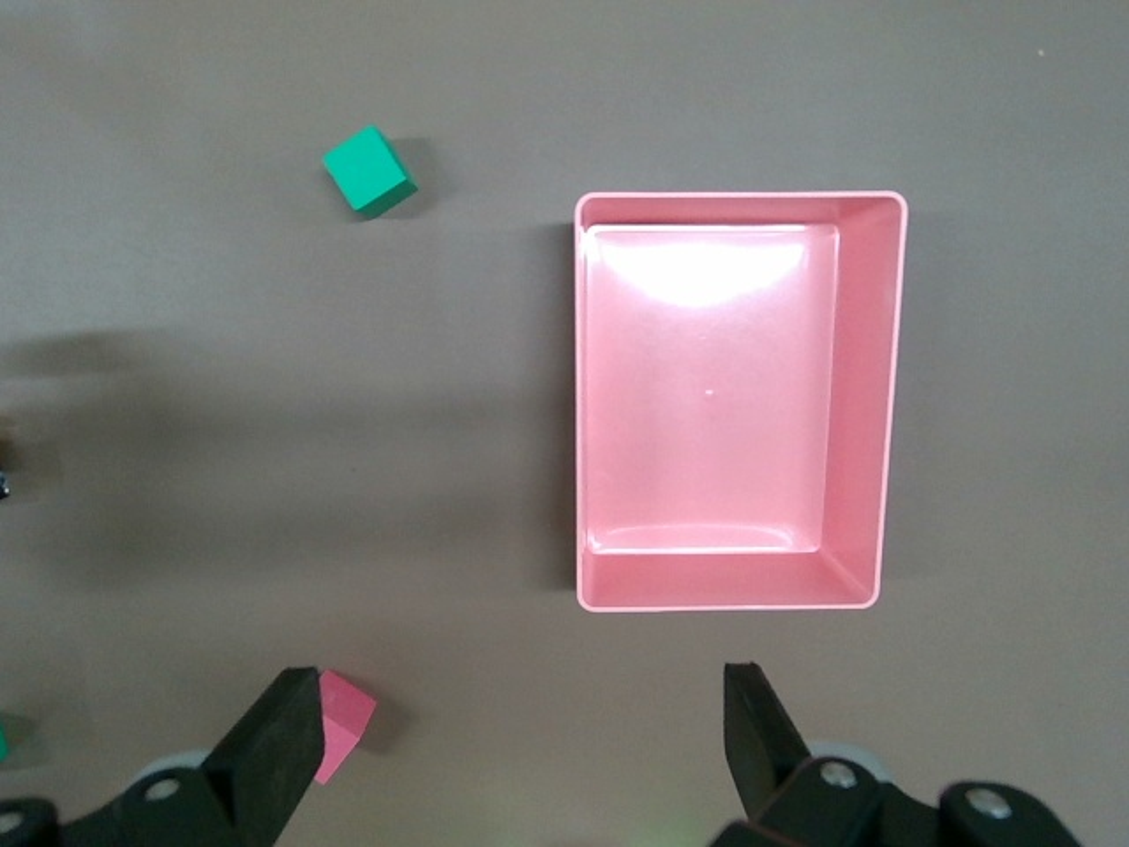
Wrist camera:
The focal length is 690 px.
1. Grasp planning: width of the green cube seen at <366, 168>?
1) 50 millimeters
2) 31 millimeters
1) 50 millimeters
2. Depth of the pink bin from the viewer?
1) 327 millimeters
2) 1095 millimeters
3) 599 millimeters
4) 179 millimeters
3) 599 millimeters
